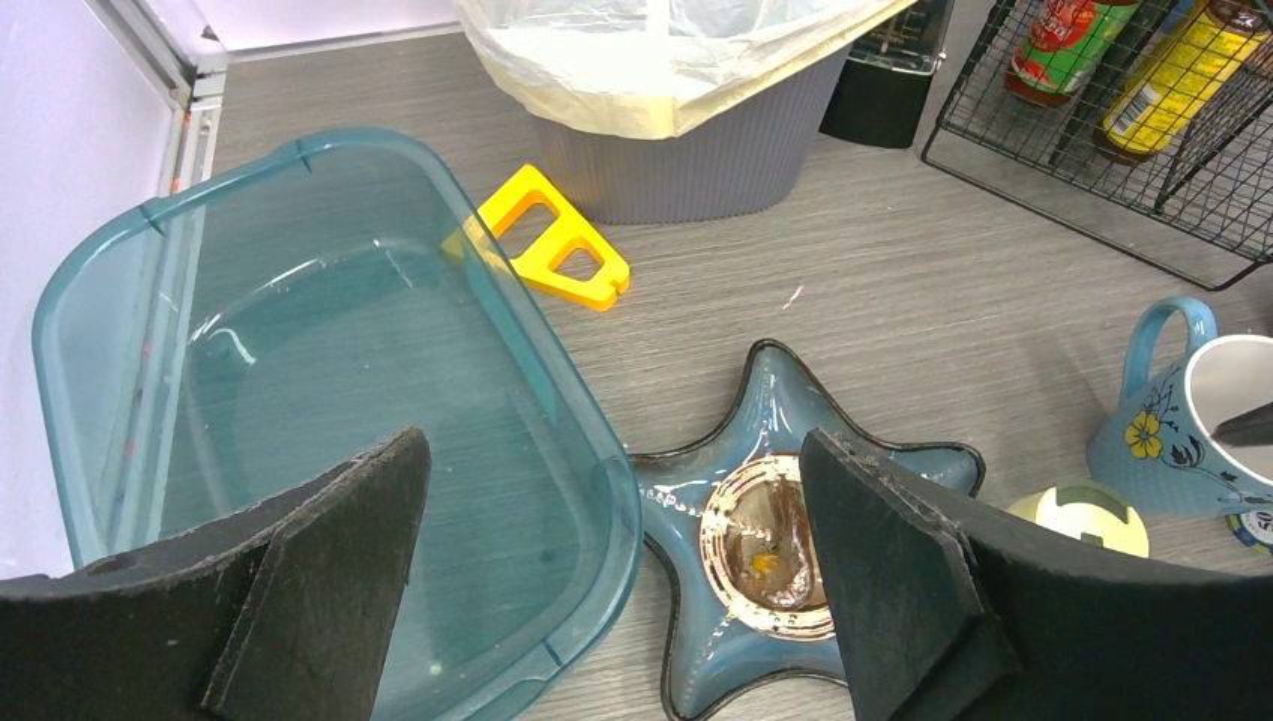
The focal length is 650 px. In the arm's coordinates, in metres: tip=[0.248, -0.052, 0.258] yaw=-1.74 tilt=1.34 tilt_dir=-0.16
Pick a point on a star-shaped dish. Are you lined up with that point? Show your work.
Star-shaped dish: at (722, 499)
Spot straight below the gripper: (636, 569)
Offset right in the image ≈ 0.049 m
Offset up in the image ≈ 0.050 m
Image right, in the arm's axes = (cos(yaw), sin(yaw)) = (cos(-1.74), sin(-1.74)) = (-0.168, -0.986)
Image up, in the arm's axes = (-sin(yaw), cos(yaw)) = (0.986, -0.168)
Move = offset right × image right + offset up × image up = 0.049 × (-0.168, -0.986) + 0.050 × (0.986, -0.168) = (0.041, -0.057) m
Goal = tip + move = (0.248, -0.052) + (0.041, -0.057) = (0.289, -0.109) m
Length of the move = √(0.041² + (-0.057)²) = 0.070 m
Lined up (within 0.02 m)? 0.070 ≥ 0.02, so no
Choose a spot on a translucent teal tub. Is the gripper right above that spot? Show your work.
Translucent teal tub: at (267, 326)
Spot straight below the gripper: (636, 569)
Offset right in the image ≈ -0.263 m
Offset up in the image ≈ 0.177 m
Image right, in the arm's axes = (cos(yaw), sin(yaw)) = (cos(-1.74), sin(-1.74)) = (-0.168, -0.986)
Image up, in the arm's axes = (-sin(yaw), cos(yaw)) = (0.986, -0.168)
Move = offset right × image right + offset up × image up = -0.263 × (-0.168, -0.986) + 0.177 × (0.986, -0.168) = (0.219, 0.230) m
Goal = tip + move = (0.248, -0.052) + (0.219, 0.230) = (0.467, 0.178) m
Length of the move = √(0.219² + 0.230²) = 0.318 m
Lined up (within 0.02 m)? 0.318 ≥ 0.02, so no
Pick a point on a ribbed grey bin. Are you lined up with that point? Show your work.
Ribbed grey bin: at (709, 173)
Spot straight below the gripper: (636, 569)
Offset right in the image ≈ 0.048 m
Offset up in the image ≈ 0.259 m
Image right, in the arm's axes = (cos(yaw), sin(yaw)) = (cos(-1.74), sin(-1.74)) = (-0.168, -0.986)
Image up, in the arm's axes = (-sin(yaw), cos(yaw)) = (0.986, -0.168)
Move = offset right × image right + offset up × image up = 0.048 × (-0.168, -0.986) + 0.259 × (0.986, -0.168) = (0.247, -0.091) m
Goal = tip + move = (0.248, -0.052) + (0.247, -0.091) = (0.495, -0.143) m
Length of the move = √(0.247² + (-0.091)²) = 0.263 m
Lined up (within 0.02 m)? 0.263 ≥ 0.02, so no
